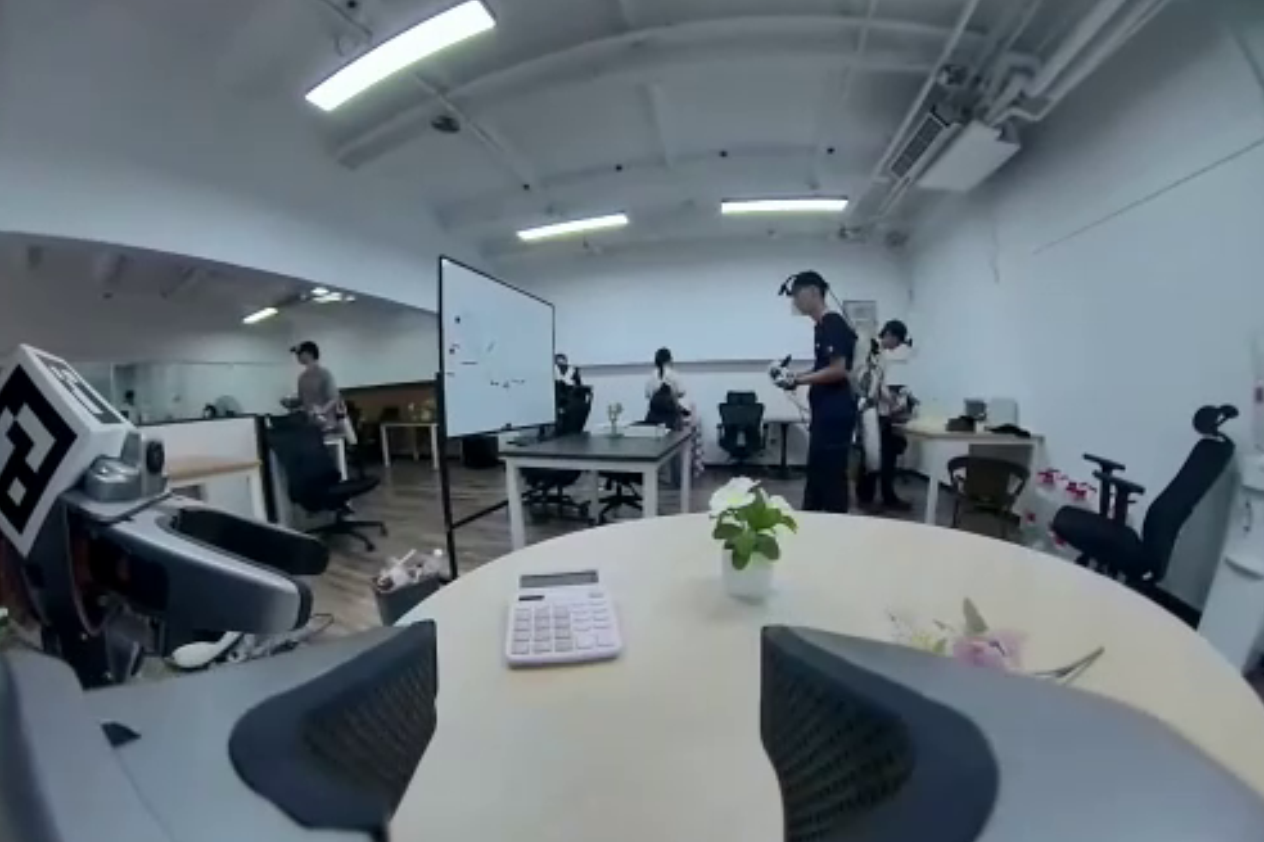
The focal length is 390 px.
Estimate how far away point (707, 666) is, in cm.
35.6
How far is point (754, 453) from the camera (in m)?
4.658
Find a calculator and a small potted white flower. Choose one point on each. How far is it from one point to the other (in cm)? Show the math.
Calculator: at (563, 619), depth ≈ 42.7 cm
Small potted white flower: at (746, 514), depth ≈ 45.8 cm
Offset in the image plane ≈ 25.2 cm
Depth offset = 45.8 - 42.7 = 3.1 cm
Total distance = √(offset in the image plane² + depth offset²) = √(25.2² + 3.1²) = 25.4 cm
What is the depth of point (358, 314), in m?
5.740
